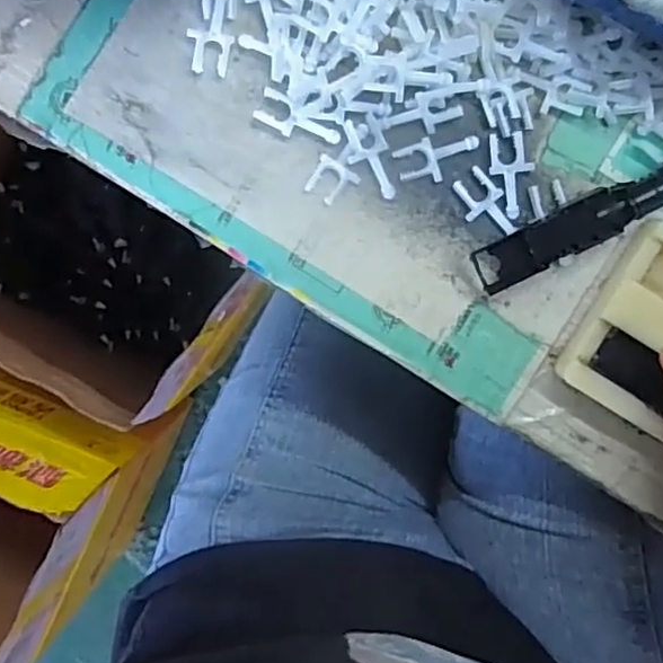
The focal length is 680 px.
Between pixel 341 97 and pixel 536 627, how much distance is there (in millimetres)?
311

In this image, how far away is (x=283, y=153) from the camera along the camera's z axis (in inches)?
12.75

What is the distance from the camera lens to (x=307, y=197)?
325 mm

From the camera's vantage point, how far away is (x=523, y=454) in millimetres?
396

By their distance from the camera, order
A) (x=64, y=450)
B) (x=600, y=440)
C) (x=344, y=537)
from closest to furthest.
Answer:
(x=600, y=440) < (x=344, y=537) < (x=64, y=450)

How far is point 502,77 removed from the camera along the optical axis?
0.309m

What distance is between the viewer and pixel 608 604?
1.262 feet

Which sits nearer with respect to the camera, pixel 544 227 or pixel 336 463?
pixel 544 227

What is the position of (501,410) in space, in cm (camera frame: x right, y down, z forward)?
(8.5, 3.8, 33.7)

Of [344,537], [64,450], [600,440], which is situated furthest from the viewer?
[64,450]

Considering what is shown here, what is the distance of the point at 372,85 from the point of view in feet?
1.001

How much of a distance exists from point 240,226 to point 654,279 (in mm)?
202

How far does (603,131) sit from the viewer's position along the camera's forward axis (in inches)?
12.39

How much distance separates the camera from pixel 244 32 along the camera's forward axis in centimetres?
31.5

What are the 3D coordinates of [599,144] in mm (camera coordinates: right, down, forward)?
(132, -92, 316)

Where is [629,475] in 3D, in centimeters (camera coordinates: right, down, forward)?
(15.1, 7.1, 33.9)

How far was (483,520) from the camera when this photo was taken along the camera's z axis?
1.401 ft

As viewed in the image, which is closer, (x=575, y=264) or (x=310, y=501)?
(x=575, y=264)

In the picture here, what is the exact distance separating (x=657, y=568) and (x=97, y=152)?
368 millimetres

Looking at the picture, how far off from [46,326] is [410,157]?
620 mm

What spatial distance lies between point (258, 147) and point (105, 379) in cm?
59.0

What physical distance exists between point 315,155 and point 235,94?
0.048 m
